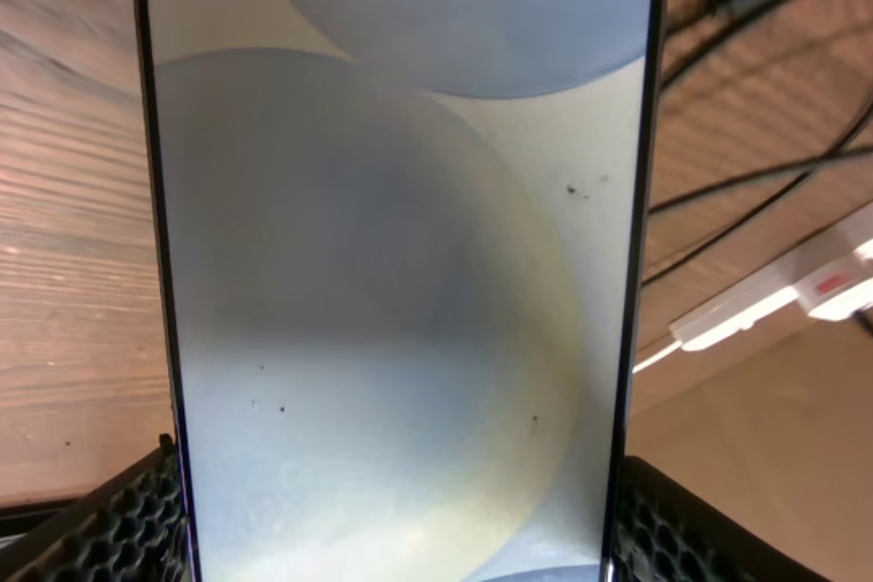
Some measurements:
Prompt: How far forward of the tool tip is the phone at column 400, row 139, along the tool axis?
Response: 7 millimetres

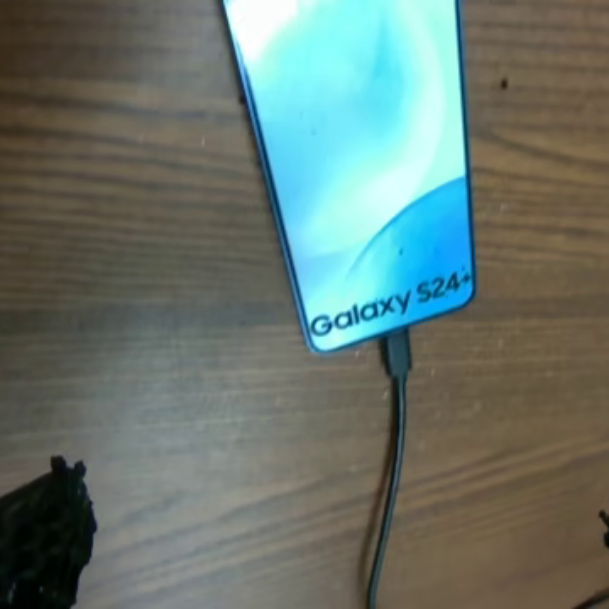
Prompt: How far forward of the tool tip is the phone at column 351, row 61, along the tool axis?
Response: 121 millimetres

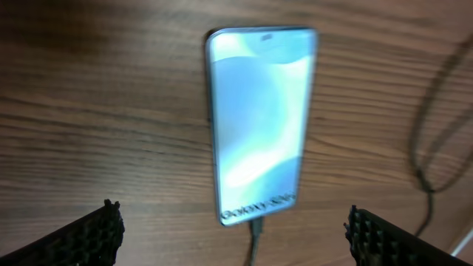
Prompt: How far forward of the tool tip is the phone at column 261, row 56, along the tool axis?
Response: 90 millimetres

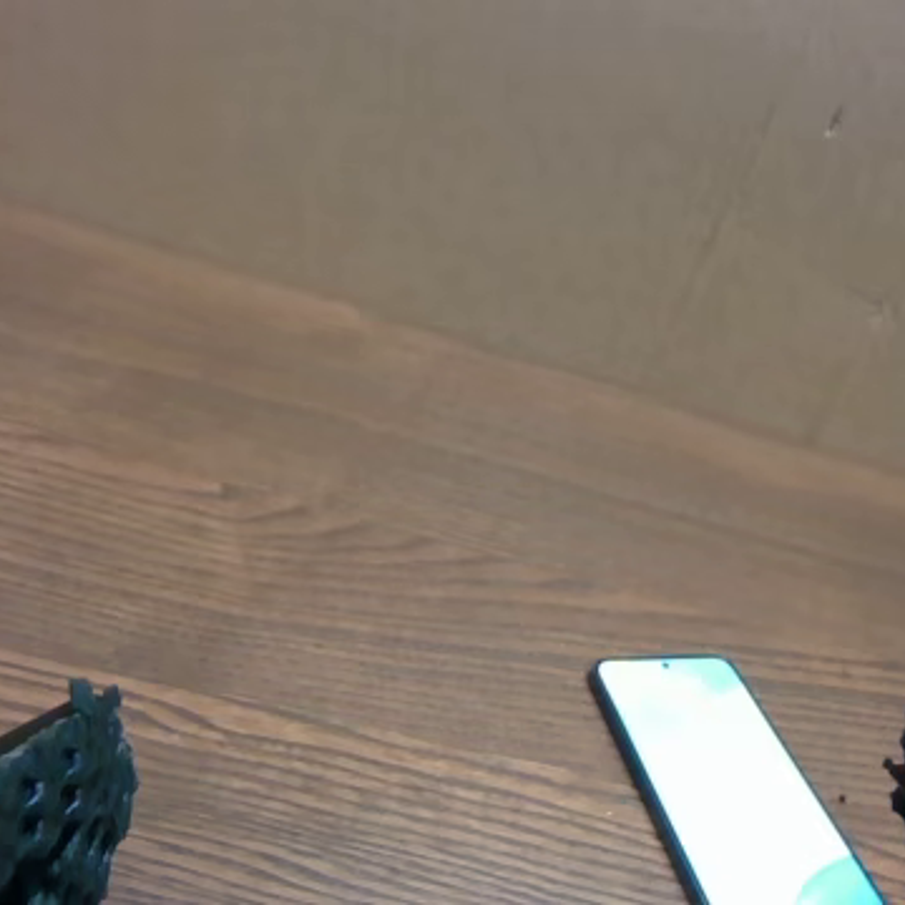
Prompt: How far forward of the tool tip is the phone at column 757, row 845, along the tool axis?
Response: 135 millimetres

